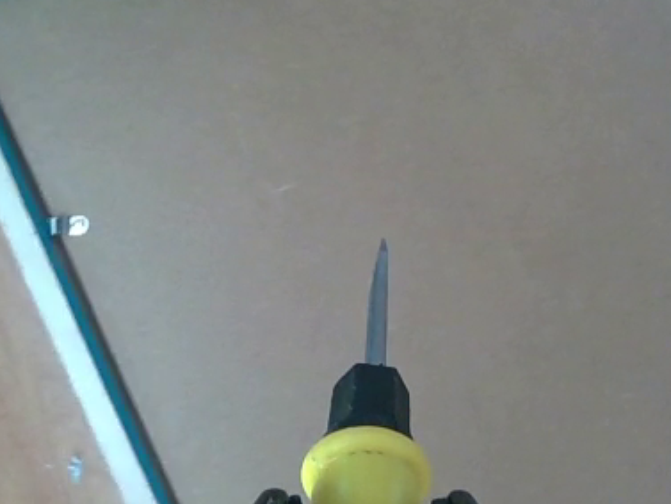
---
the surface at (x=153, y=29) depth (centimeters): 31.7
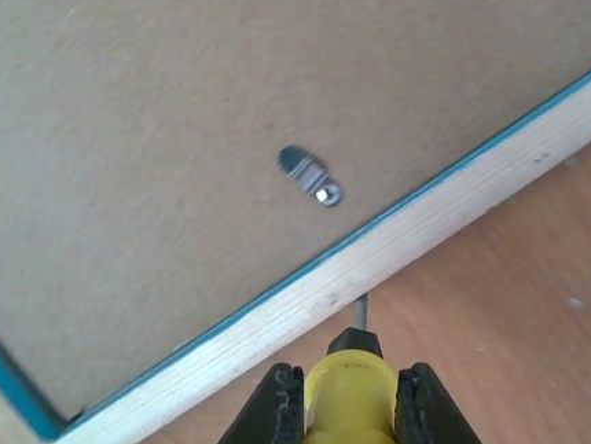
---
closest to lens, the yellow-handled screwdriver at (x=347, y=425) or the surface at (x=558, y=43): yellow-handled screwdriver at (x=347, y=425)
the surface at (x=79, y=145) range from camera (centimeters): 16.9
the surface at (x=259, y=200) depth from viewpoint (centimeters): 17.0
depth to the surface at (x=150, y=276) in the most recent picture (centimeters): 17.8
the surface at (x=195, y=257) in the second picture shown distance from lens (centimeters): 17.5
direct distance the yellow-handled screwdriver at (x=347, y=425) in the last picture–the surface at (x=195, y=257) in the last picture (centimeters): 11.1
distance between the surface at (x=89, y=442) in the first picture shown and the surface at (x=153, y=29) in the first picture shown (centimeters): 19.3
